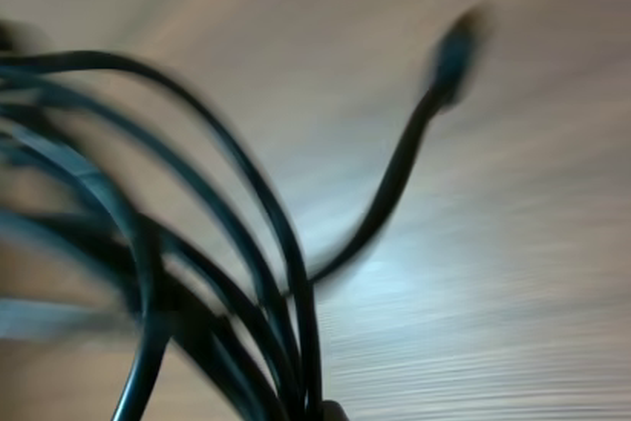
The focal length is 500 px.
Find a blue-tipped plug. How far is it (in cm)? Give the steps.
Location: (461, 45)
Opposite edges: (441, 92), (475, 7)
Size in the image = √((475 - 441)² + (92 - 7)²) = 92 px
Physical size ≈ 4.6 cm
Distance from the camera = focal length × physical size / size in the image = 500 × 4.6 / 92 = 25.0 cm
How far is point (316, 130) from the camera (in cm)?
33.6
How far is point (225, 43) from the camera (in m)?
0.397
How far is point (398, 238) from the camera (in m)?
0.295
